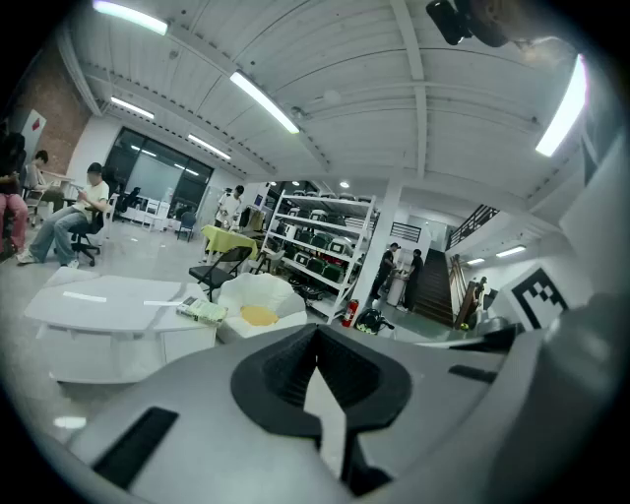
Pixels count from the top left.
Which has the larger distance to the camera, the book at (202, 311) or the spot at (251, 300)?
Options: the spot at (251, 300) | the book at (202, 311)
the spot at (251, 300)
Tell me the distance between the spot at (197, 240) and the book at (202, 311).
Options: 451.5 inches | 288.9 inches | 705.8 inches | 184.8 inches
184.8 inches
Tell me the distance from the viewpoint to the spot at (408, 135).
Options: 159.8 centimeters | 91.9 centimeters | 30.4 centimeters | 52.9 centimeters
159.8 centimeters
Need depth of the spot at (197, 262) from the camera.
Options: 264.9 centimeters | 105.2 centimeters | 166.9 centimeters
264.9 centimeters
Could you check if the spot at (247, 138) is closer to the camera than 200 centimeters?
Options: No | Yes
No
